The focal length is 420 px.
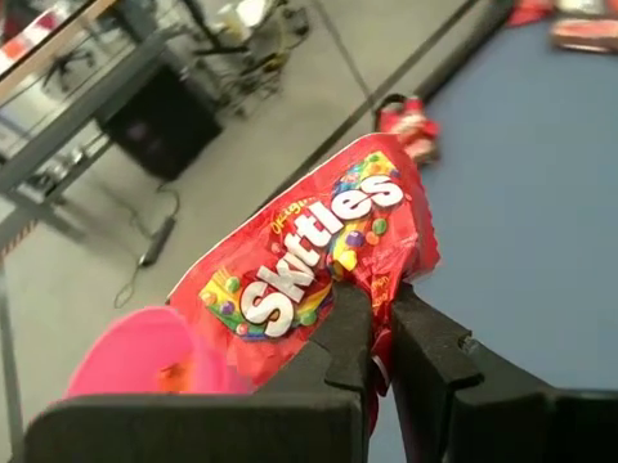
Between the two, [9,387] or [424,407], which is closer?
[424,407]

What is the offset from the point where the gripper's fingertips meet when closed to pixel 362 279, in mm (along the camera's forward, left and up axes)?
(-8, 3, 8)

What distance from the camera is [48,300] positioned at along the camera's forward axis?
2371 mm

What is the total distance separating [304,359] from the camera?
66mm

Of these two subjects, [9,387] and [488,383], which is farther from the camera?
[9,387]

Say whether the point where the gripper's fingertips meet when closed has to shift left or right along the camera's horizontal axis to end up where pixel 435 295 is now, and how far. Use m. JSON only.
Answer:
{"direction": "right", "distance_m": 0.105}

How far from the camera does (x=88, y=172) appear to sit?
10.070 ft

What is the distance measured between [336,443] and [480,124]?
517mm

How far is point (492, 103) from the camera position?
0.50 m

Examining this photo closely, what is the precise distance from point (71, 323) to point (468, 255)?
224.5 centimetres

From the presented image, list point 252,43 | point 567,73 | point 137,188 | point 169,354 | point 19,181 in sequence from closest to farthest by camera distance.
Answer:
point 169,354
point 567,73
point 19,181
point 137,188
point 252,43

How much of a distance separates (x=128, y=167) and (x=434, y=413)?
10.067 feet

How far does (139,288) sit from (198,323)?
6.961 feet

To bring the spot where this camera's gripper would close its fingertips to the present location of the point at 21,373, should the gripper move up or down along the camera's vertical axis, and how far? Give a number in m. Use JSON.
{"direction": "down", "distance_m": 0.676}

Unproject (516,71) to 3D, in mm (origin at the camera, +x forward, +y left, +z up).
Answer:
(509, -262, 202)

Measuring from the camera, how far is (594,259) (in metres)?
0.34

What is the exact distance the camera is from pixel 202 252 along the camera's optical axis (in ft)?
6.58

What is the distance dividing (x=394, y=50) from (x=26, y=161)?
206.2cm

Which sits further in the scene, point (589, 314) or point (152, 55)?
point (152, 55)

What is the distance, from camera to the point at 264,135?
2359mm

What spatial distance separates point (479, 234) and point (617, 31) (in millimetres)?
286

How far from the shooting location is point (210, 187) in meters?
2.31

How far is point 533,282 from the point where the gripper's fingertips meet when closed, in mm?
307

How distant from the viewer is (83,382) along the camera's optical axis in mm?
392

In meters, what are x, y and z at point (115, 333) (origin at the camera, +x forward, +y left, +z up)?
(0.406, 0.184, -0.098)

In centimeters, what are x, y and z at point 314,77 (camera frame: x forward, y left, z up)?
(248.2, -3.7, 91.3)

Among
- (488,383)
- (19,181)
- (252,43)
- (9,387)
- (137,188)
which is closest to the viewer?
(488,383)
